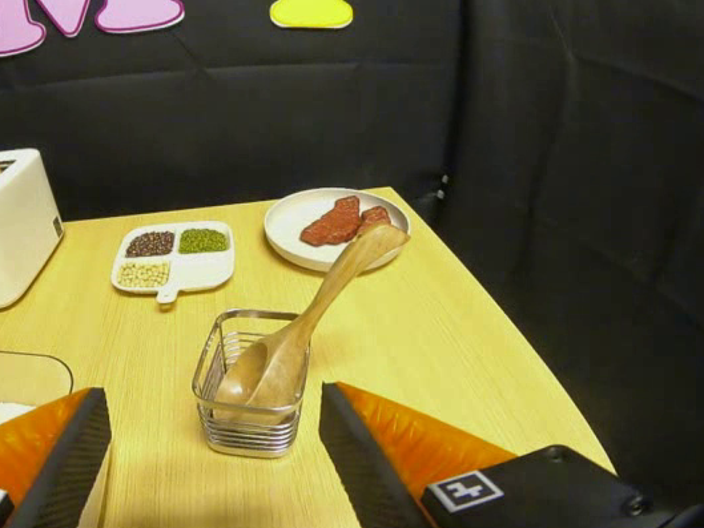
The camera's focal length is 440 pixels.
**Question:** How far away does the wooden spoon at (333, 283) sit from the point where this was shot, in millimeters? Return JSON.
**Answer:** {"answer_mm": 281}

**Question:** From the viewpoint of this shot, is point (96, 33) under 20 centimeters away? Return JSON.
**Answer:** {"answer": false}

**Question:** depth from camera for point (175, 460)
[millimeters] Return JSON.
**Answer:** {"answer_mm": 292}

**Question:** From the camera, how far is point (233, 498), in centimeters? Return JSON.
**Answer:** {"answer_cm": 27.4}

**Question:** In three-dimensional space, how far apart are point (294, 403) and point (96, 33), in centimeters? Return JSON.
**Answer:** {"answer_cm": 67.1}

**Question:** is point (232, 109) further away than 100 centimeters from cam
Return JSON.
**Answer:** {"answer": false}

